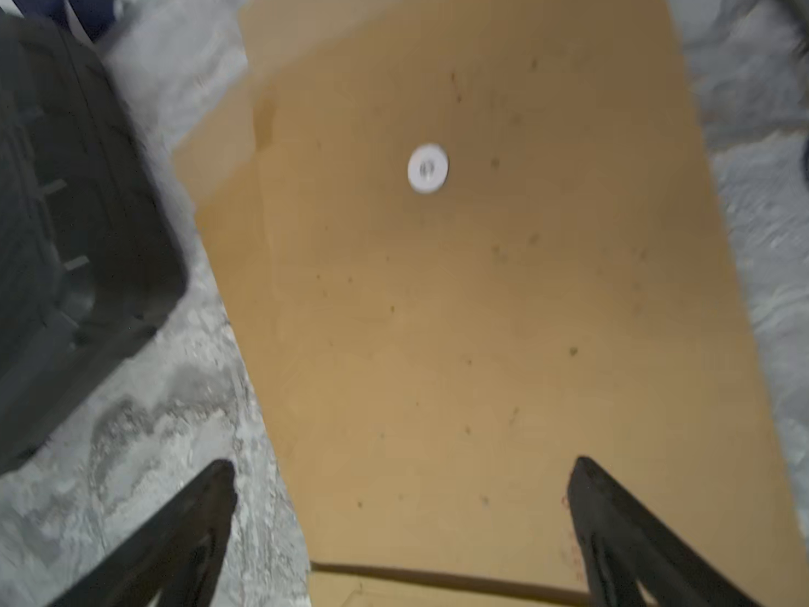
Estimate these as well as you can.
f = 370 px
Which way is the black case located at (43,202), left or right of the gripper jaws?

Left, that's it.

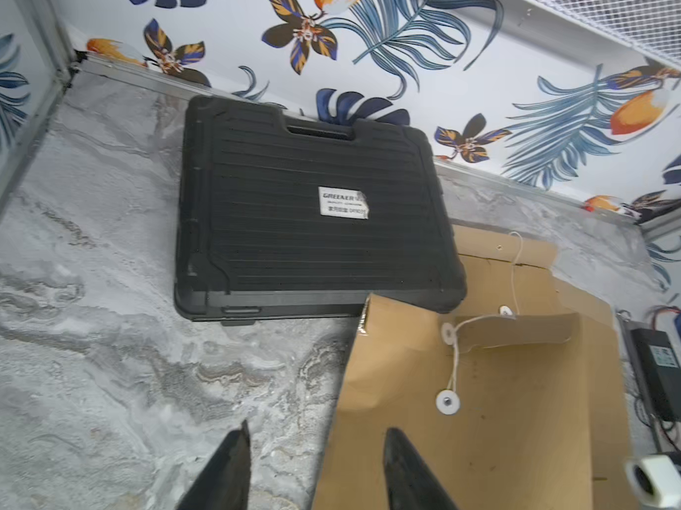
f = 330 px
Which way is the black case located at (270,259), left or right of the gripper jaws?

Left, that's it.

